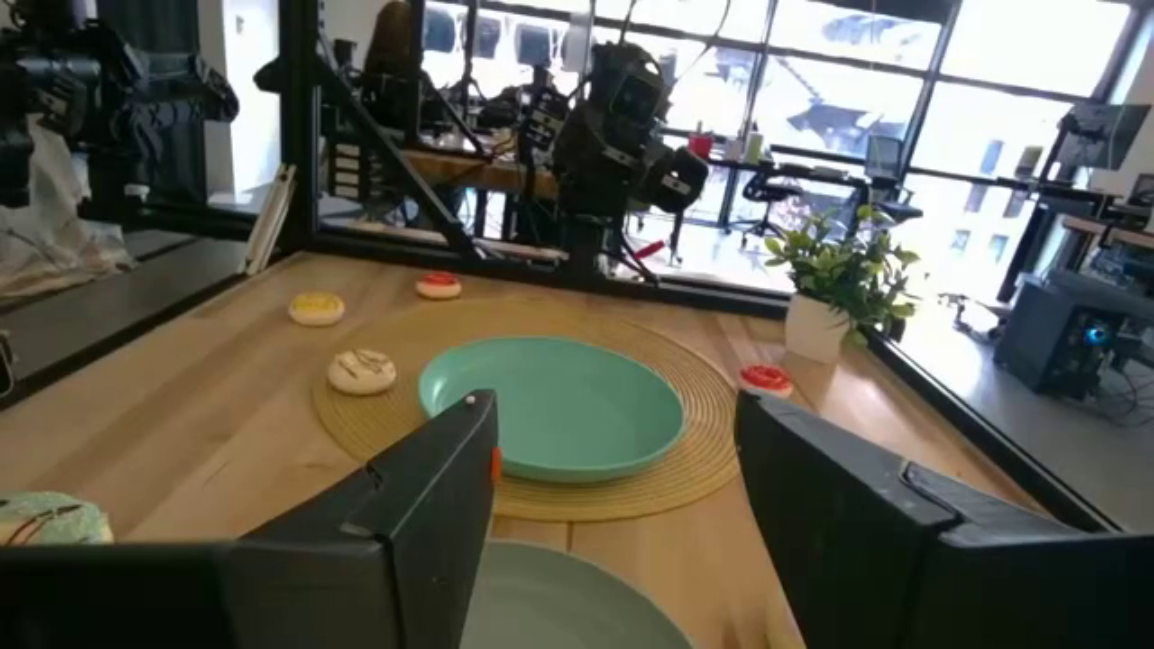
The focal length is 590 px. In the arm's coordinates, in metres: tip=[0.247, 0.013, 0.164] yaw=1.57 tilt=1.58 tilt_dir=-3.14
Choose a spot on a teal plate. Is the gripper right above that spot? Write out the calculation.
Teal plate: pixel (586, 406)
Where the gripper would land: below the picture
Gap right in the picture ≈ 0.017 m
Gap up in the picture ≈ 0.325 m
Picture right, in the arm's axes = (cos(yaw), sin(yaw)) = (cos(1.57), sin(1.57)) = (0.001, 1.000)
Picture up, in the arm's axes = (-sin(yaw), cos(yaw)) = (-1.000, 0.001)
Move = gap right × picture right + gap up × picture up = 0.017 × (0.001, 1.000) + 0.325 × (-1.000, 0.001) = (-0.325, 0.017) m
Goal = tip + move = (0.247, 0.013) + (-0.325, 0.017) = (-0.078, 0.030) m
Length of the move = √((-0.325)² + 0.017²) = 0.325 m
Lined up (within 0.02 m)? 0.325 ≥ 0.02, so no
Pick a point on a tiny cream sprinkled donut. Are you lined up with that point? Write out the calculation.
Tiny cream sprinkled donut: pixel (363, 370)
Where the gripper would land: below the picture
Gap right in the picture ≈ -0.160 m
Gap up in the picture ≈ 0.321 m
Picture right, in the arm's axes = (cos(yaw), sin(yaw)) = (cos(1.57), sin(1.57)) = (0.001, 1.000)
Picture up, in the arm's axes = (-sin(yaw), cos(yaw)) = (-1.000, 0.001)
Move = gap right × picture right + gap up × picture up = -0.160 × (0.001, 1.000) + 0.321 × (-1.000, 0.001) = (-0.321, -0.160) m
Goal = tip + move = (0.247, 0.013) + (-0.321, -0.160) = (-0.074, -0.147) m
Length of the move = √((-0.321)² + (-0.160)²) = 0.359 m
Lined up (within 0.02 m)? 0.359 ≥ 0.02, so no
